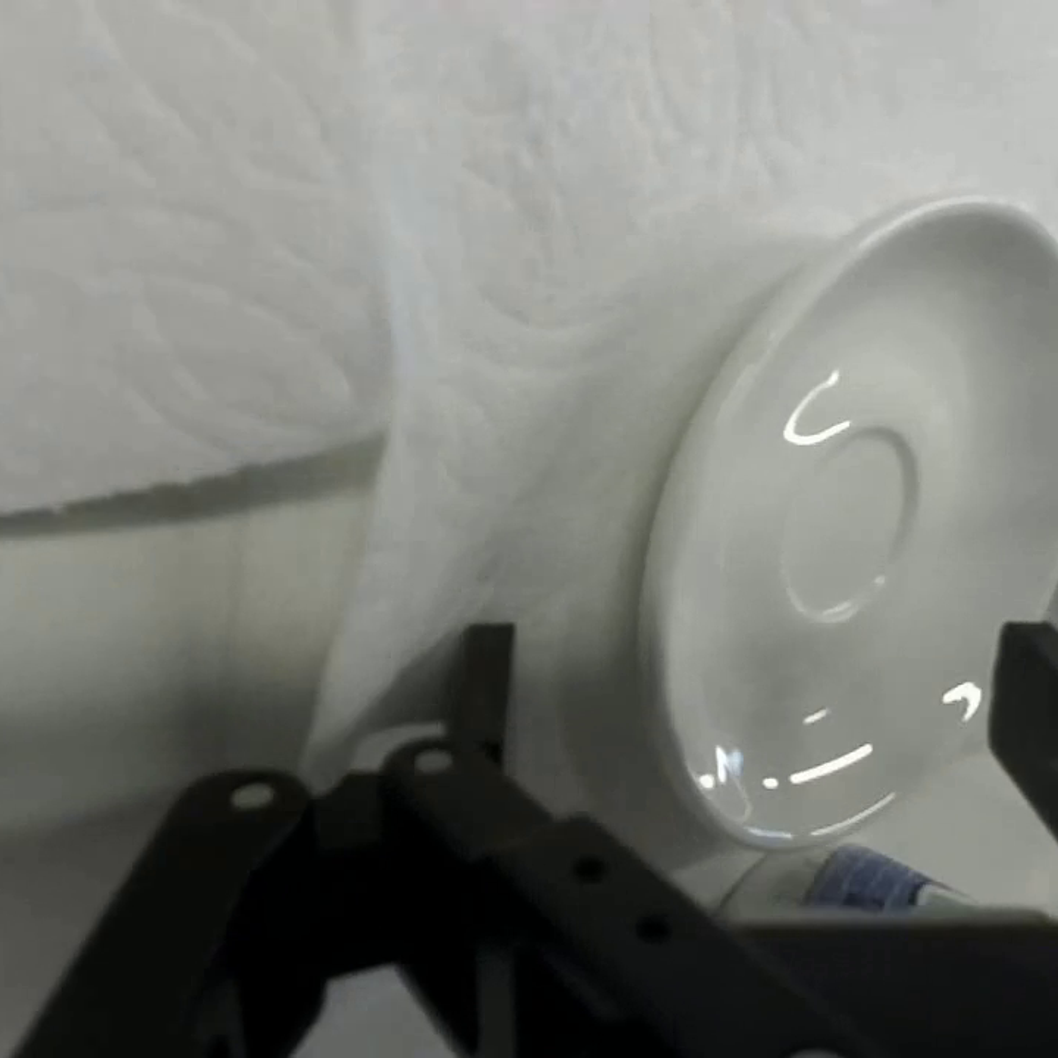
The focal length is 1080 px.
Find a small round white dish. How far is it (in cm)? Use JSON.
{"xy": [866, 523], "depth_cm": 20.1}
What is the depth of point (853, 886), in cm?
21.8
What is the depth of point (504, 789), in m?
0.114
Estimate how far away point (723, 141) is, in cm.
15.3
